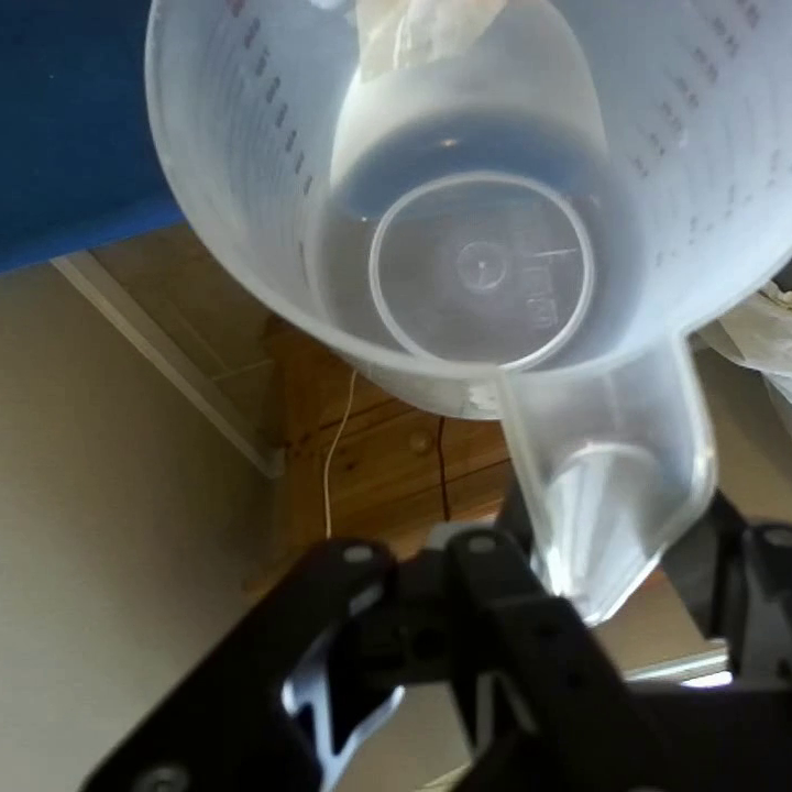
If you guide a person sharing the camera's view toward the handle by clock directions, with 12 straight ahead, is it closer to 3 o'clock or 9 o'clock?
3 o'clock.
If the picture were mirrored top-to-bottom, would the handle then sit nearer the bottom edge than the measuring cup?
No.
